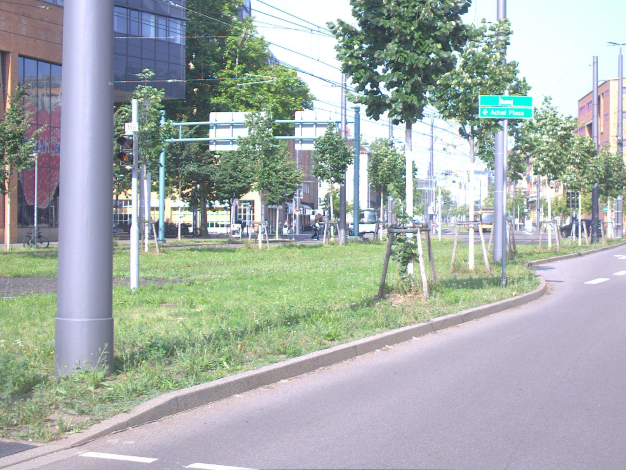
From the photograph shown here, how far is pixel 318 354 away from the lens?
12.8 m

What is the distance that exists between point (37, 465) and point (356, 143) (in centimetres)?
5987

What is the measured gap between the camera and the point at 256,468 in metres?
7.90

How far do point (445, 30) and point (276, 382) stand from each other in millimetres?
9600

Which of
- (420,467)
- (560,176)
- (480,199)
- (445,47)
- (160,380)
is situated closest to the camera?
(420,467)

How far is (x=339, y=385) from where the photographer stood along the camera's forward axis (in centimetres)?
1149

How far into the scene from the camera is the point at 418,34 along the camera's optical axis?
1938 cm

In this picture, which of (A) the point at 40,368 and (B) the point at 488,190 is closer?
(A) the point at 40,368

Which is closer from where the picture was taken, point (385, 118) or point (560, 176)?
point (385, 118)

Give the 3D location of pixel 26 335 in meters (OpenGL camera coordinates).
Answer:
(-3.24, -1.13, -15.21)

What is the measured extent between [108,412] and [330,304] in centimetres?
1039

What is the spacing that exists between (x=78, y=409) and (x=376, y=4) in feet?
38.3

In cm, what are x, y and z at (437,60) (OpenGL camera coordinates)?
(181, 251, -1941)

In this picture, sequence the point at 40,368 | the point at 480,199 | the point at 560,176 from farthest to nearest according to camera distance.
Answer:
the point at 560,176 > the point at 480,199 > the point at 40,368

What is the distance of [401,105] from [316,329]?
555cm

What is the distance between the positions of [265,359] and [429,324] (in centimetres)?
404

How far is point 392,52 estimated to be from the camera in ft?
65.1

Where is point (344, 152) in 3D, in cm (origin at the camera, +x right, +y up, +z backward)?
(162, 412, -6779)

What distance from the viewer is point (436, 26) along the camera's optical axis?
764 inches

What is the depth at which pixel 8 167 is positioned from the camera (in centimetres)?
5985

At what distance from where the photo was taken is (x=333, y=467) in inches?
314

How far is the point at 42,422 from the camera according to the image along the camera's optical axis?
8820 mm

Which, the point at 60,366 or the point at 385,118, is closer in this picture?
the point at 60,366
